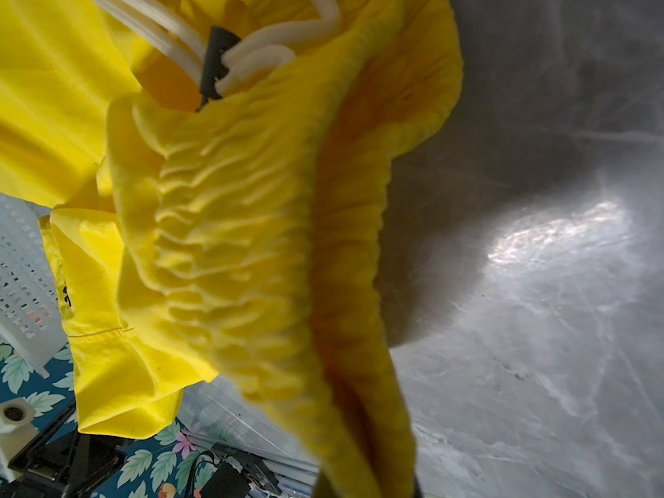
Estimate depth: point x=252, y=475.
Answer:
533 millimeters.
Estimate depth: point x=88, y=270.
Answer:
261 millimeters.
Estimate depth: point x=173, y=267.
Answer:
79 millimeters.
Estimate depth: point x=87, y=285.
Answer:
264 millimeters.
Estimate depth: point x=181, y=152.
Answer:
81 millimeters.
